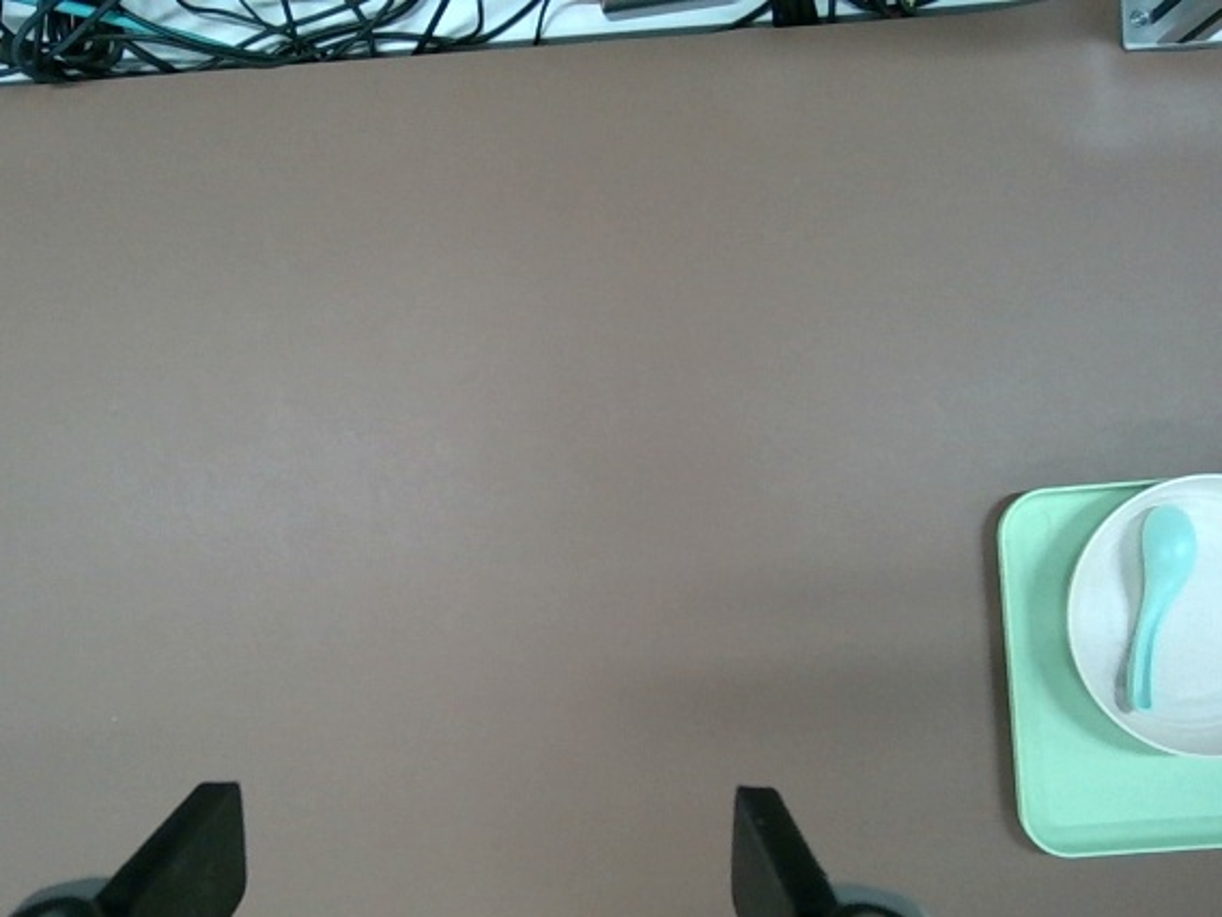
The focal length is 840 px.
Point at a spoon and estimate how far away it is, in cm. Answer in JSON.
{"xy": [1167, 532], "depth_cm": 58.2}
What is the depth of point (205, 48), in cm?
61.5
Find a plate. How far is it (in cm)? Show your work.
Pixel: (1182, 722)
Edge pixels: (1144, 491), (1144, 741)
Apparent size = 741 - 491 = 250 px
Actual size: about 17.8 cm
Distance from the camera = focal length * actual size / apparent size = 840 * 17.8 / 250 = 59.8 cm
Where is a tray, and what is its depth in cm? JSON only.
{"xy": [1096, 791], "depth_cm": 59.7}
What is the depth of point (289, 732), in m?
0.612
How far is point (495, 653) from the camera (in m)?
0.610
